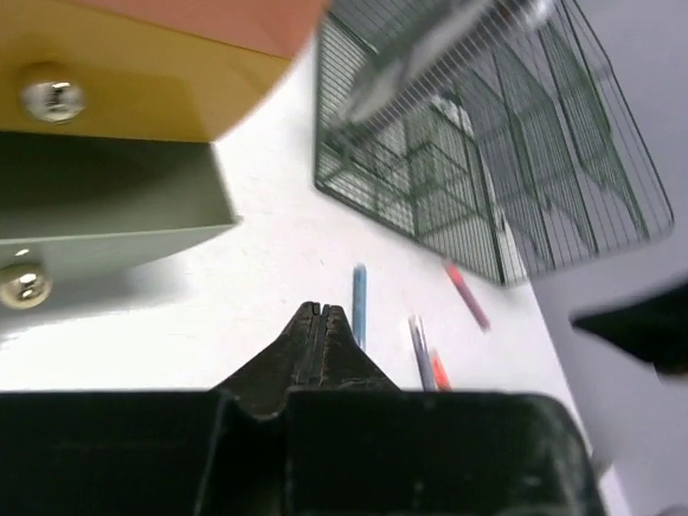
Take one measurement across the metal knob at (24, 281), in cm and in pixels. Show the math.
True size ≈ 2.1 cm
Endpoints: (24, 264), (24, 308)
Size in pixels = 308 − 264 = 44 px
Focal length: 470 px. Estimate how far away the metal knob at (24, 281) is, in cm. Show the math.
Distance = focal length × true size ÷ size in pixels = 470 × 2.1 ÷ 44 = 22.4 cm
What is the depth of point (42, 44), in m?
0.164
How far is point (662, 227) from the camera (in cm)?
74.1
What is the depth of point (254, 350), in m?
0.369
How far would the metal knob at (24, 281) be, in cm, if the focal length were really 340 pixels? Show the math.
Distance = focal length × true size ÷ size in pixels = 340 × 2.1 ÷ 44 = 16.2 cm
